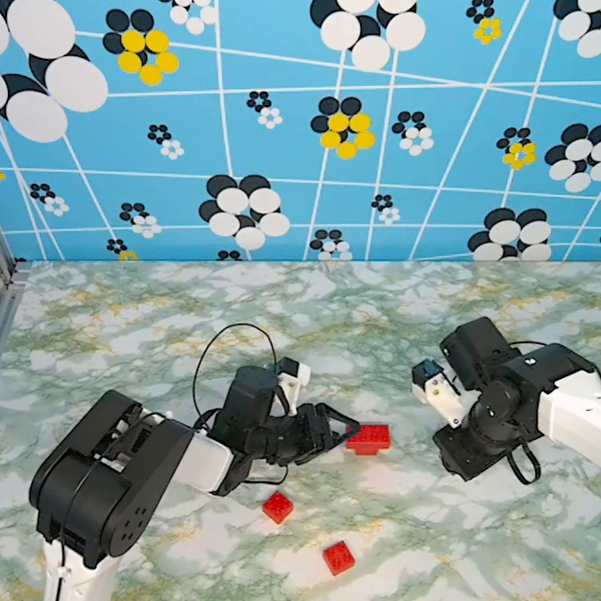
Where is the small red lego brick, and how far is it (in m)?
(340, 560), 0.866 m
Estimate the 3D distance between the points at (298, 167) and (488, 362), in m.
0.558
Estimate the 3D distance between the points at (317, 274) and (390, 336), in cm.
19.1
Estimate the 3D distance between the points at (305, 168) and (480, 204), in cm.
32.5
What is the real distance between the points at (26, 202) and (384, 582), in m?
0.860
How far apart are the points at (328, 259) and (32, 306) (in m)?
0.550
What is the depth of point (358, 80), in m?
0.986
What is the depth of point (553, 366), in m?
0.622
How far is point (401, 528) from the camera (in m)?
0.912
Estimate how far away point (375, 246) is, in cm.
122.5
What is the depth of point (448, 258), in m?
1.253
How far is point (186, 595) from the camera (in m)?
0.857
